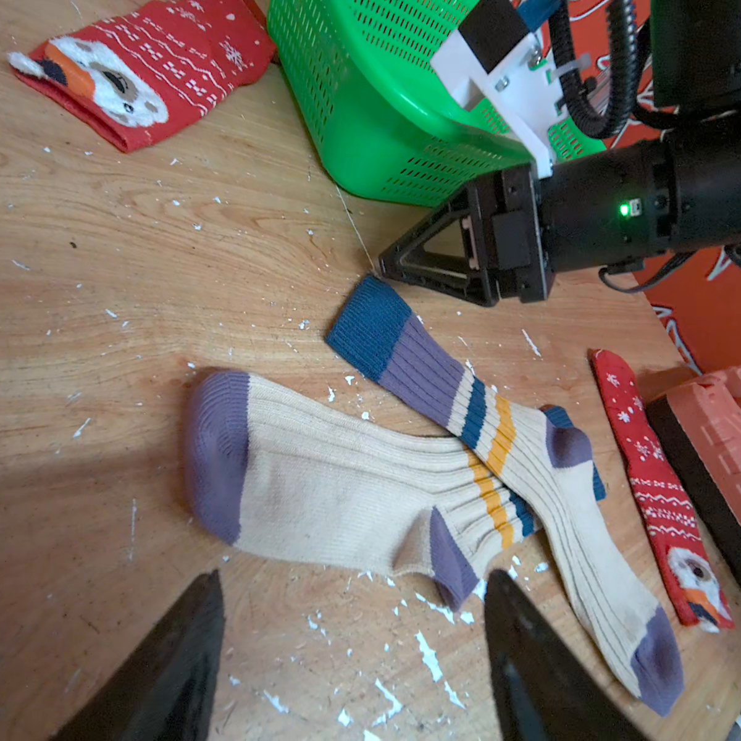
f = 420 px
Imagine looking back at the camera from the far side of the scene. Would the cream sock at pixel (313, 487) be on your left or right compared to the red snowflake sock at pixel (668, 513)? Right
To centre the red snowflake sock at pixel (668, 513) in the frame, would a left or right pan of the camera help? Right
